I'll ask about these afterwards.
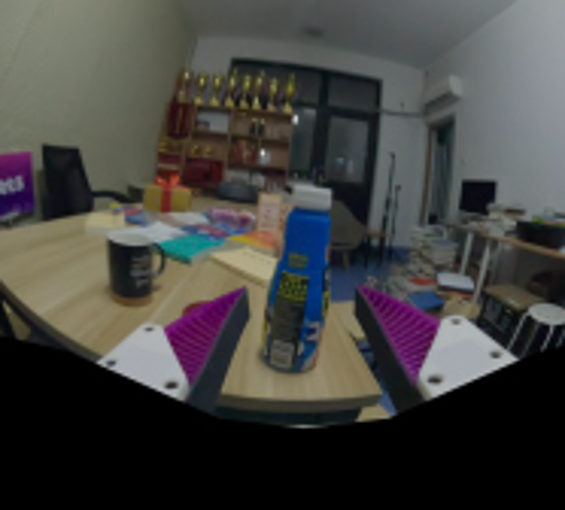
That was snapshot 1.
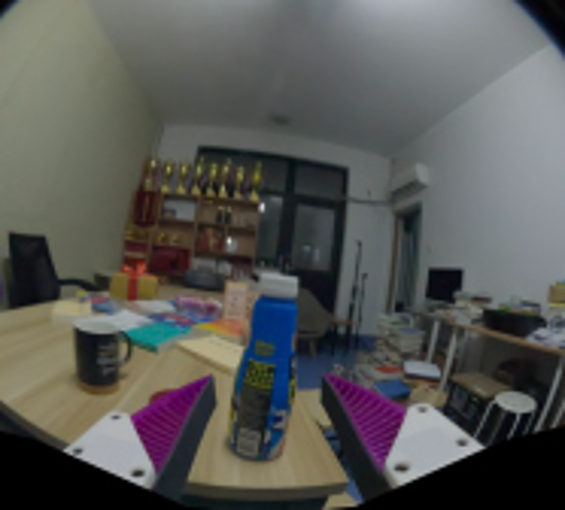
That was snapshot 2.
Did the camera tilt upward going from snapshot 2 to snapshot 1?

no

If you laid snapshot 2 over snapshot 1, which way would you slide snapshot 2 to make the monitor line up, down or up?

up

